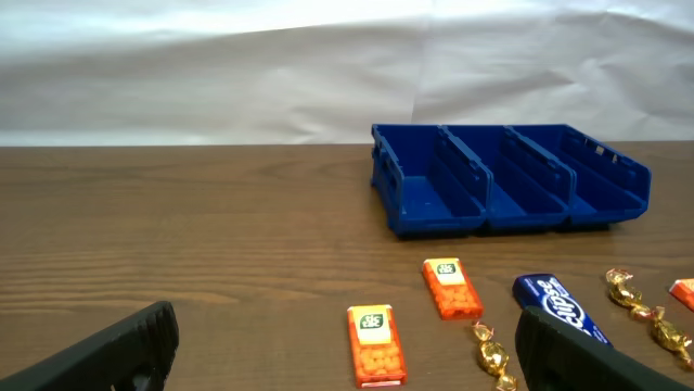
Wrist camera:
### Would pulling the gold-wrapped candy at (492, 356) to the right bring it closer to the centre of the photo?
No.

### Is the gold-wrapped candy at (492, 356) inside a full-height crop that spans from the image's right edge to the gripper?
Yes.

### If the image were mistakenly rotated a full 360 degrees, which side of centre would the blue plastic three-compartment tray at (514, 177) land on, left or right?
Right.

